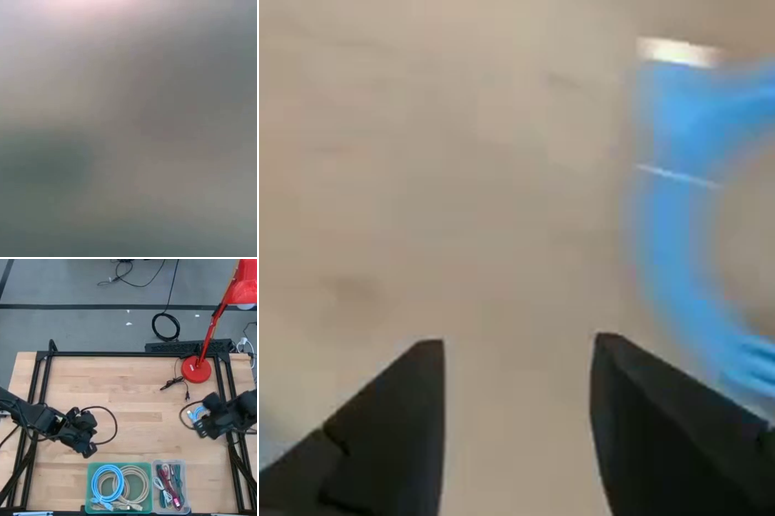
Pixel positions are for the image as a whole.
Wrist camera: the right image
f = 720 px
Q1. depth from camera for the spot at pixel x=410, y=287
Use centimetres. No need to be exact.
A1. About 32 centimetres.

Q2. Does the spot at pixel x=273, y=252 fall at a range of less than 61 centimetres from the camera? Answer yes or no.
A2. Yes.

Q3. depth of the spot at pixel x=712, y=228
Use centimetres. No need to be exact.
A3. Approximately 31 centimetres.

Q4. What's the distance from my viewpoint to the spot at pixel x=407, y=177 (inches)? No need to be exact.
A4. Looks like 12 inches.

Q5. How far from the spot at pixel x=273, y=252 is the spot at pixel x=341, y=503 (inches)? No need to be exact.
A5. Estimated: 11 inches.

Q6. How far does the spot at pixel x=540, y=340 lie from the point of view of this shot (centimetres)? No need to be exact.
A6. Around 32 centimetres.

